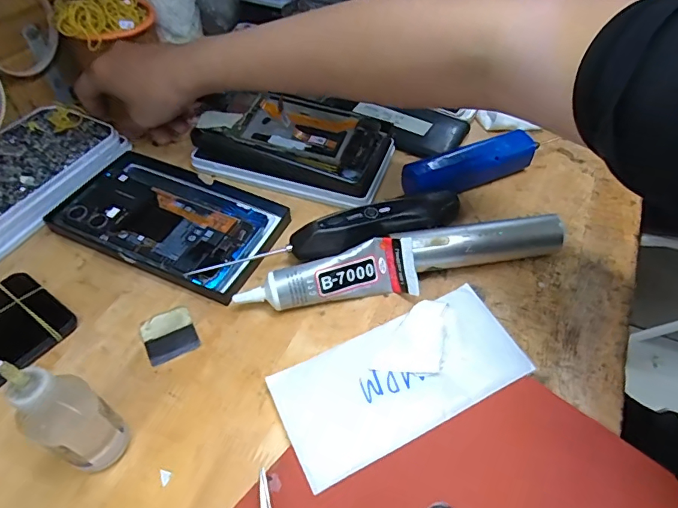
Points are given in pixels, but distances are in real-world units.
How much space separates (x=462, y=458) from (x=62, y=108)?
48.5cm

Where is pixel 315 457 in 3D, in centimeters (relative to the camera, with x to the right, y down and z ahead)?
(-1.4, 12.3, 28.5)

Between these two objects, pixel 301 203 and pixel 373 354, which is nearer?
pixel 373 354

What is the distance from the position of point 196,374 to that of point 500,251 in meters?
0.25

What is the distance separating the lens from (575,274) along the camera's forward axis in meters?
0.38

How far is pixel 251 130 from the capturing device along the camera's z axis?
0.45 m

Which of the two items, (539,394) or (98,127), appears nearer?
(539,394)

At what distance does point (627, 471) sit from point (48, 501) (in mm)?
345

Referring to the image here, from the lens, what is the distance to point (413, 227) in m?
0.38

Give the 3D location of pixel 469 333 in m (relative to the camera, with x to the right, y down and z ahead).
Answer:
(0.095, 0.058, 0.335)

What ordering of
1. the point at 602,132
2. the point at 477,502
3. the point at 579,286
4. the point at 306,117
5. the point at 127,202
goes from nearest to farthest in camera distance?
the point at 602,132 → the point at 477,502 → the point at 579,286 → the point at 127,202 → the point at 306,117

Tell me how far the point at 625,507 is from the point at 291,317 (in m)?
0.25

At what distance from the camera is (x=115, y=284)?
384 mm

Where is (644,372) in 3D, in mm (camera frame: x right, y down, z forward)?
(767, 297, 1126)

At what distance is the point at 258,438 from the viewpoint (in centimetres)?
30.3

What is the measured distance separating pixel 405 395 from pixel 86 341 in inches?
9.09

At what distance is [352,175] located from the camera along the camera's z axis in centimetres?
42.7

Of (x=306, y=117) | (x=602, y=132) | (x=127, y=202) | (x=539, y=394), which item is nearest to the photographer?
(x=602, y=132)

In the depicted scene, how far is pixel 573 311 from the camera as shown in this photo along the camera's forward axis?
0.36m

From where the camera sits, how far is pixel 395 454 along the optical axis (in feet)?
0.94

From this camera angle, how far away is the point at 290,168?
44.3 centimetres

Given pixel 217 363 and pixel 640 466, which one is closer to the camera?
pixel 640 466

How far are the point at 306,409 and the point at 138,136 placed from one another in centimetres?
34.6
